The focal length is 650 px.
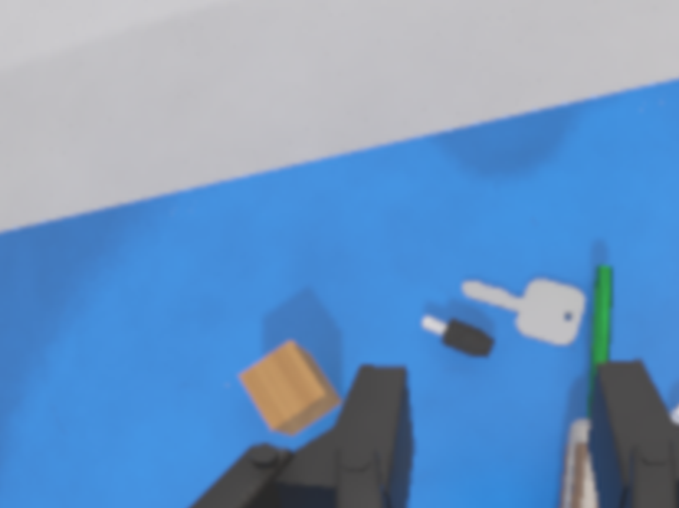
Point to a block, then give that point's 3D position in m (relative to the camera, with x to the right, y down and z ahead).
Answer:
(290, 388), at (-0.021, 0.054, 0.259)

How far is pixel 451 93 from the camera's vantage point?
3.674 feet

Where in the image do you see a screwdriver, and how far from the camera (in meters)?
(578, 486), 0.223 meters

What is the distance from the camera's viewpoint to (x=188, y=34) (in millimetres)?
1332

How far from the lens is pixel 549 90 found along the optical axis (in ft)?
3.521

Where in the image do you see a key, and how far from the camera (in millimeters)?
(536, 309), 268 millimeters

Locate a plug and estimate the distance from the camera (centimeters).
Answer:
[460, 335], 26.4 centimeters

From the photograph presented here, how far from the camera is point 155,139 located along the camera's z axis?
4.089 feet

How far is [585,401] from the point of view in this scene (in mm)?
252

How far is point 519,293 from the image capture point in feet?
0.904

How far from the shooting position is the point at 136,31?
1379 mm
